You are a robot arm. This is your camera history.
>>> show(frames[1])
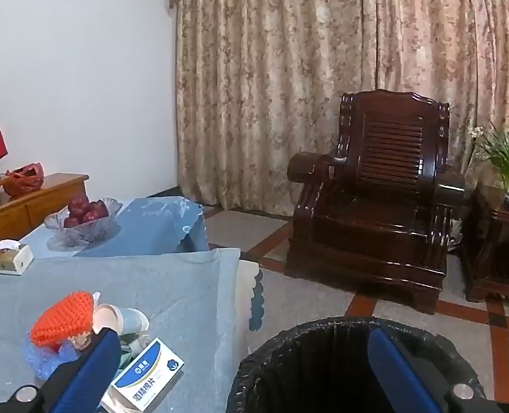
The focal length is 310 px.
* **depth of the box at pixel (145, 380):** 1 ft
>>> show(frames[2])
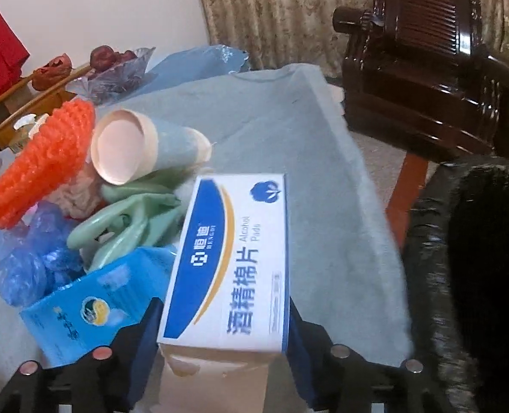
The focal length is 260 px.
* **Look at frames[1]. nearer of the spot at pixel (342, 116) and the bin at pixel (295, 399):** the bin at pixel (295, 399)
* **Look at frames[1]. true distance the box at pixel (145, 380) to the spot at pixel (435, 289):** 4 ft
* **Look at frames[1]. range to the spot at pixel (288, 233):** 7 ft
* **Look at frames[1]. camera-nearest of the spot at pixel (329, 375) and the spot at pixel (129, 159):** the spot at pixel (329, 375)
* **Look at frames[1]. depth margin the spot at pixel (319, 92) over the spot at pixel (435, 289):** 3 ft
